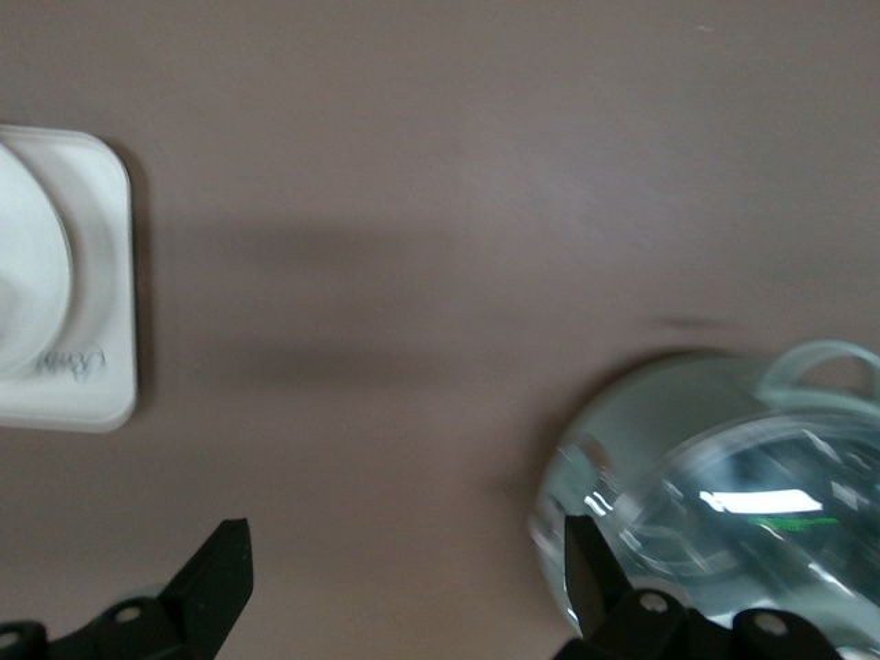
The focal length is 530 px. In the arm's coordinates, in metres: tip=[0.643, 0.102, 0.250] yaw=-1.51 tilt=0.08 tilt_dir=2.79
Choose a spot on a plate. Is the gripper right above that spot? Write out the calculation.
Plate: at (28, 275)
Spot straight below the gripper: (437, 347)
Offset right in the image ≈ -0.310 m
Offset up in the image ≈ 0.059 m
Image right, in the arm's axes = (cos(yaw), sin(yaw)) = (cos(-1.51), sin(-1.51)) = (0.061, -0.998)
Image up, in the arm's axes = (-sin(yaw), cos(yaw)) = (0.998, 0.061)
Move = offset right · image right + offset up · image up = -0.310 · (0.061, -0.998) + 0.059 · (0.998, 0.061) = (0.040, 0.313) m
New position = tip + move = (0.643, 0.102) + (0.040, 0.313) = (0.683, 0.415) m
Distance to move = √(0.040² + 0.313²) = 0.316 m
Lined up (within 0.02 m)? 0.316 ≥ 0.02, so no
